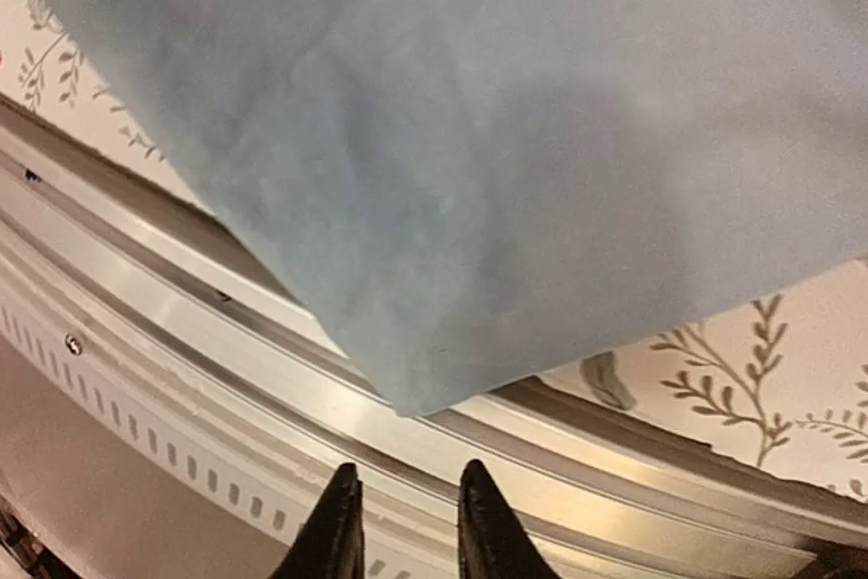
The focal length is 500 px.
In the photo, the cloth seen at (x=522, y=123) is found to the right of the gripper.
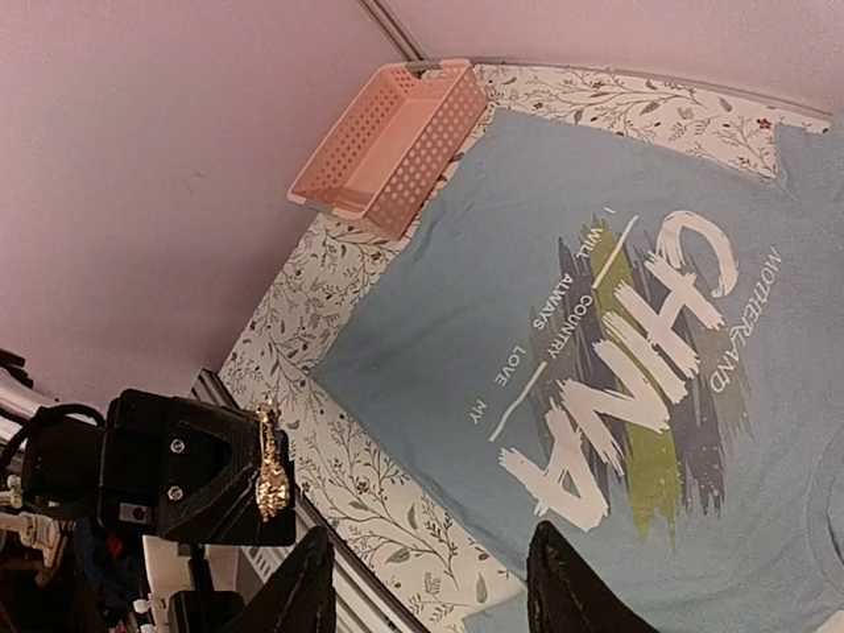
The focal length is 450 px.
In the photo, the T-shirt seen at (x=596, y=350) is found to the right of the gripper.
